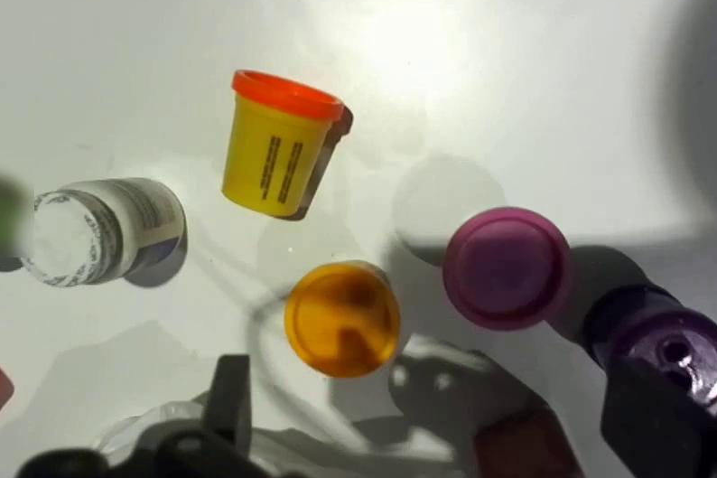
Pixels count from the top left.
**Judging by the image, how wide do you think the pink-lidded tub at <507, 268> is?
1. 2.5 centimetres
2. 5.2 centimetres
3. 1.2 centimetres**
2

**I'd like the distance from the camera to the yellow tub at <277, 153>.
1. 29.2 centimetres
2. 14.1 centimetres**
1

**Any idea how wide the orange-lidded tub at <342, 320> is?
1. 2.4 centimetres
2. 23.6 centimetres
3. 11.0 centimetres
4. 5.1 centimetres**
4

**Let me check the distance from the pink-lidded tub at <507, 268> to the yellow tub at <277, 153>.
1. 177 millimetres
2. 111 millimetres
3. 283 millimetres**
2

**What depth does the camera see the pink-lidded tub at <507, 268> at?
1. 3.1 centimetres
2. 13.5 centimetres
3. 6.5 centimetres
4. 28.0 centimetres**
4

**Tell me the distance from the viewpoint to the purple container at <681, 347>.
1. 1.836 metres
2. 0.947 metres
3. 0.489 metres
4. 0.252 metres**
4

